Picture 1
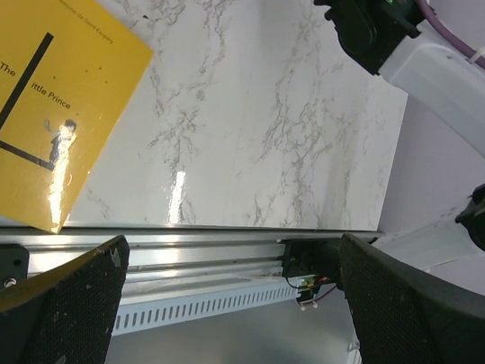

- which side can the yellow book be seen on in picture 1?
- left
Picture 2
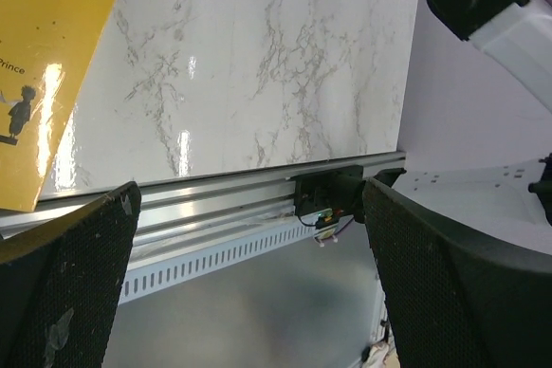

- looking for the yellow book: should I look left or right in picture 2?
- left
